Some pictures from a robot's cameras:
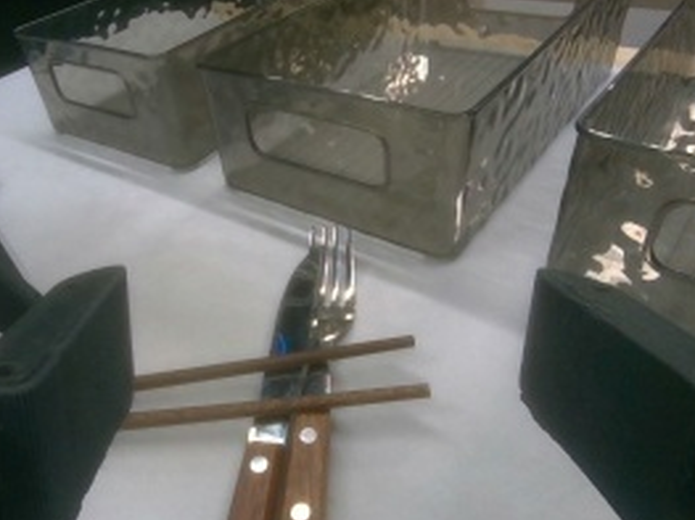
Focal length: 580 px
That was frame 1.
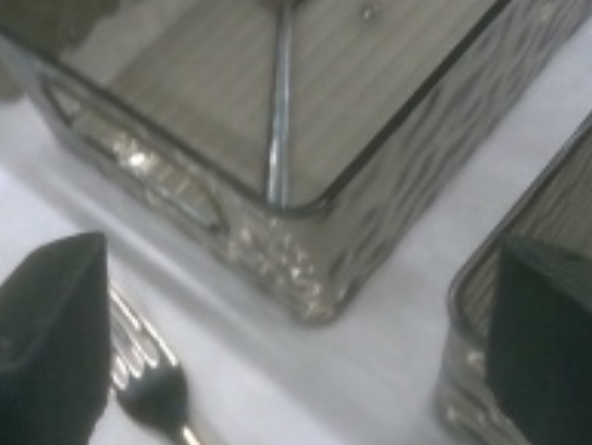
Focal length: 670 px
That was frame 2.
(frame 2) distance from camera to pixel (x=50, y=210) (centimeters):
26
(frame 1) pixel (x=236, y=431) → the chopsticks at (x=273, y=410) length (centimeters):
2
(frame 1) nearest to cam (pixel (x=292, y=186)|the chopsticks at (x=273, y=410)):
chopsticks at (x=273, y=410)
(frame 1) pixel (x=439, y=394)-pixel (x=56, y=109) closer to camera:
pixel (x=439, y=394)
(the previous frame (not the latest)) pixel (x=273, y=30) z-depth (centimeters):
35
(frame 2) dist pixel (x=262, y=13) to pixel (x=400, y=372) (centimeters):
17
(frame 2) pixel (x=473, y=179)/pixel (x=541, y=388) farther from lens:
pixel (x=473, y=179)
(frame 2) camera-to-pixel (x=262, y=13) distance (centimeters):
30
